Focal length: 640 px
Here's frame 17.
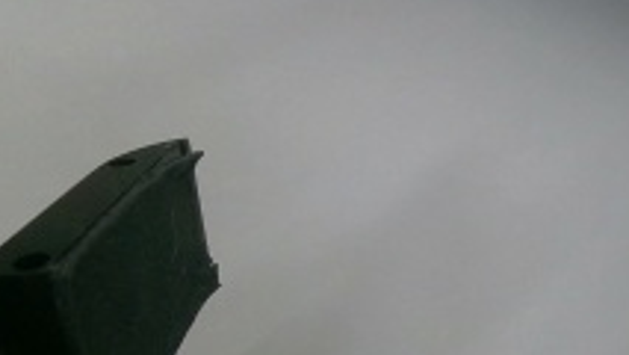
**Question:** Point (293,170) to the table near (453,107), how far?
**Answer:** 5.2cm.

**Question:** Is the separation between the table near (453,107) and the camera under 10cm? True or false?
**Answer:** False.

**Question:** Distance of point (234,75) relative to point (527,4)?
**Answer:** 10.3cm.

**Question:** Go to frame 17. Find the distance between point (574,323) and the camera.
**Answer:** 15.7cm.

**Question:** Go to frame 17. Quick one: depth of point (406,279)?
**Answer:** 15.7cm.

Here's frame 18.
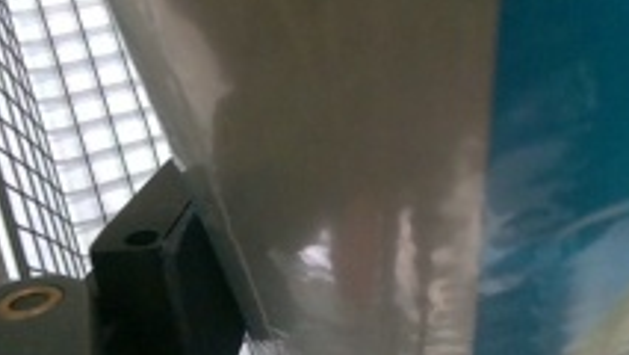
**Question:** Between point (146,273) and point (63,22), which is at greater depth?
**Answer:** Point (63,22).

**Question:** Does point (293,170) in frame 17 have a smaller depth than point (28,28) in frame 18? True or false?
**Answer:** True.

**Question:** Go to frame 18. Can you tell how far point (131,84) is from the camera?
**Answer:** 28.0cm.

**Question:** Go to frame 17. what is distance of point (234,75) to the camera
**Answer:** 18.0cm.

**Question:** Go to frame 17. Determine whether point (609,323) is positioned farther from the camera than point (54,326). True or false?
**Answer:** True.

